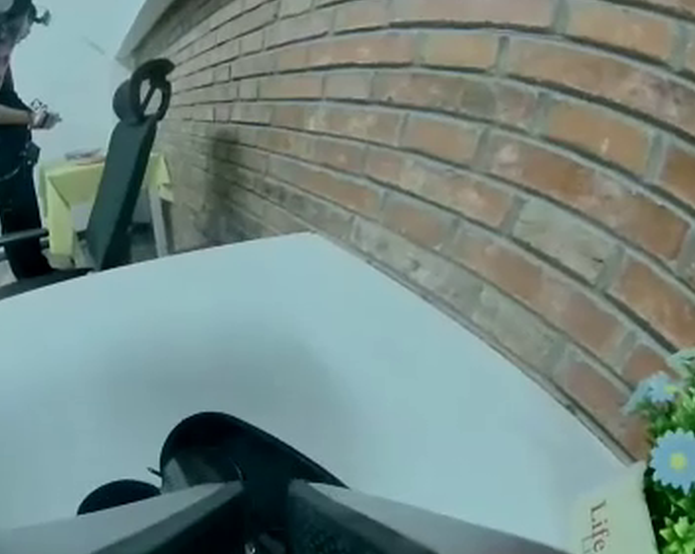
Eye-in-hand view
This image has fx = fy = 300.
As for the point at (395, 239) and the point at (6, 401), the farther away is the point at (395, 239).
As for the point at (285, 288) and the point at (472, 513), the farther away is the point at (285, 288).
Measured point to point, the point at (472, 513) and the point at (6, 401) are 0.430 meters apart.
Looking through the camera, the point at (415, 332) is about 0.386 meters away.
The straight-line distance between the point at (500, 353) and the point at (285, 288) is 0.302 meters.
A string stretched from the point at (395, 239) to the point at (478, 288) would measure 0.148 meters.
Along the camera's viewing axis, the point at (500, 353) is 0.383 meters out.
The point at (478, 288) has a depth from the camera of 0.396 meters.
